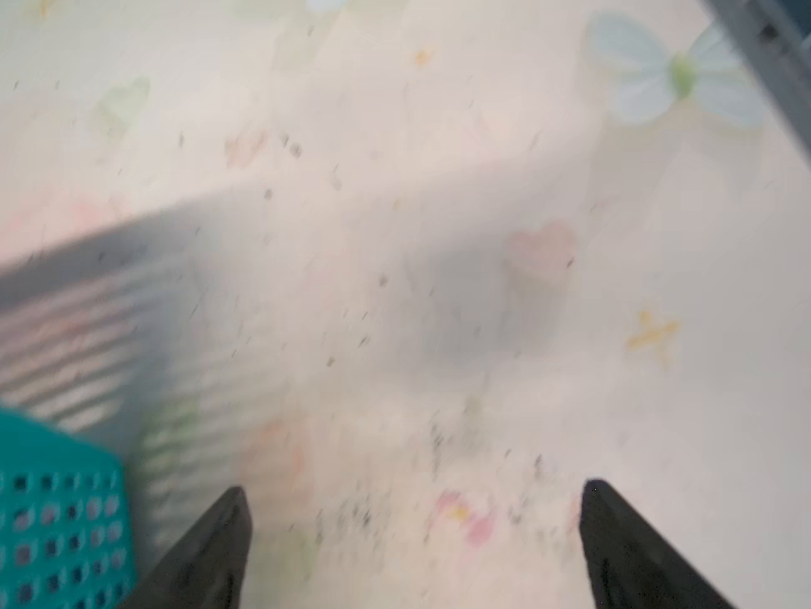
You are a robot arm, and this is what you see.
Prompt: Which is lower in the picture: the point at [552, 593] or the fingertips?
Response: the point at [552, 593]

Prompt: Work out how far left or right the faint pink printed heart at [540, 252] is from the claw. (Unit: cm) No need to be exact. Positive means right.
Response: 8

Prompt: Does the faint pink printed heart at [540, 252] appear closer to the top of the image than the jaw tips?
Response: yes

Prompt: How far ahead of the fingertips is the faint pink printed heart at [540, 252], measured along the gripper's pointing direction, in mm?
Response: 152

